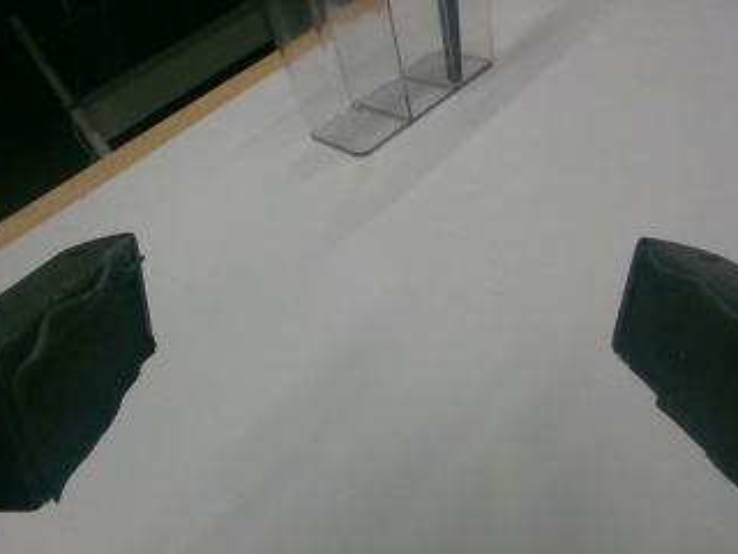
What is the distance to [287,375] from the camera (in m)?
0.203

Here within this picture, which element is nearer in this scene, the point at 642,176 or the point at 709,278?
the point at 709,278

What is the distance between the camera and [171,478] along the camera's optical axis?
0.182 metres

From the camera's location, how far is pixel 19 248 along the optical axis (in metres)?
0.337

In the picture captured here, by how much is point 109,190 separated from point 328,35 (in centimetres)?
21.4

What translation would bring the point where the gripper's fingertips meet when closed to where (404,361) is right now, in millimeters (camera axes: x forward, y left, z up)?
(87, -14, -37)

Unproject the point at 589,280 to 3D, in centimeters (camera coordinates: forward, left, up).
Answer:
(20.1, -8.7, -0.1)

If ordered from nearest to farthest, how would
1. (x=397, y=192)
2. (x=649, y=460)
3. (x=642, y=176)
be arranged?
1. (x=649, y=460)
2. (x=642, y=176)
3. (x=397, y=192)

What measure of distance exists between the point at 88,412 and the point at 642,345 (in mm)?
91

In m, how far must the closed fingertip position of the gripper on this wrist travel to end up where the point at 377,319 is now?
0.108

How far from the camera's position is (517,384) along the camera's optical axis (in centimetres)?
17.7

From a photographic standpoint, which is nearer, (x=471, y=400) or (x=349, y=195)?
(x=471, y=400)

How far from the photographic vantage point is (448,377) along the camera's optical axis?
185 millimetres

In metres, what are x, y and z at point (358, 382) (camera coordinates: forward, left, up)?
(0.193, 0.004, -0.040)

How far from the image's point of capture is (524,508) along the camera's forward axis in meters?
0.148

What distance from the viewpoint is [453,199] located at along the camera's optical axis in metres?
0.258

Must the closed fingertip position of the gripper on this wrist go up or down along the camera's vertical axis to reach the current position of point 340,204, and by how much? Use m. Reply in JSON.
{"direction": "up", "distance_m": 0.036}

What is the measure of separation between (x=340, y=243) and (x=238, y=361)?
0.079 m

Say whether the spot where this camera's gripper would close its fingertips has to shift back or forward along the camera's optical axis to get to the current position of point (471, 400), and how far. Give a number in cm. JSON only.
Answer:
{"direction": "forward", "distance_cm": 6.8}

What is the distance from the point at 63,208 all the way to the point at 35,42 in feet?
4.310

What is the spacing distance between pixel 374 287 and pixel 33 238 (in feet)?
0.884

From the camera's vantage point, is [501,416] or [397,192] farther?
[397,192]

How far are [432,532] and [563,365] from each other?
2.84 inches

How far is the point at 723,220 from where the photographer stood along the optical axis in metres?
0.205

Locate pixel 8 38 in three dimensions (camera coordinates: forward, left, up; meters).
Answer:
(1.279, 0.961, 0.636)

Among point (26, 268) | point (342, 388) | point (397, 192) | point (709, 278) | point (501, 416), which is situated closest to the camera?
point (709, 278)

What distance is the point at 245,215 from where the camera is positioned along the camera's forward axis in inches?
11.65
